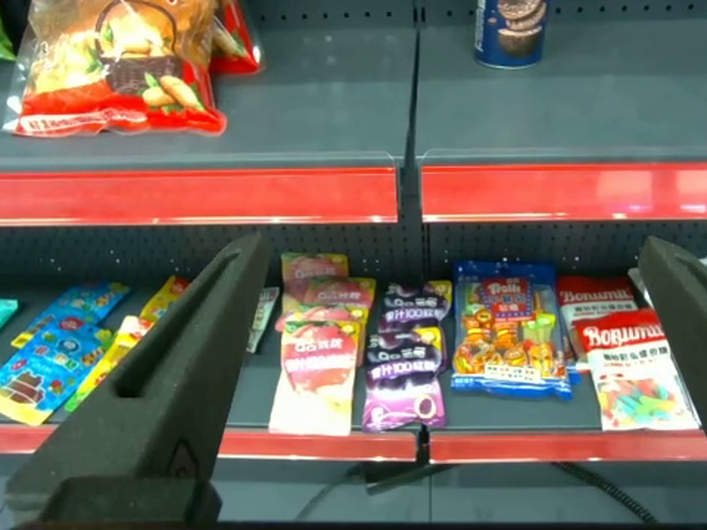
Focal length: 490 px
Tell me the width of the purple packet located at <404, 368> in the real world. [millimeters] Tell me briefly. Looks like 95 mm.
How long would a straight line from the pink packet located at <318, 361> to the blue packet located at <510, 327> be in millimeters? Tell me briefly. Roughly 274 mm in a straight line.
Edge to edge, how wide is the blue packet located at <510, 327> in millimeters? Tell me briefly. I'd say 152 mm.
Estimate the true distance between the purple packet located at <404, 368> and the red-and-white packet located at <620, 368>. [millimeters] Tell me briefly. Looks like 293 mm.
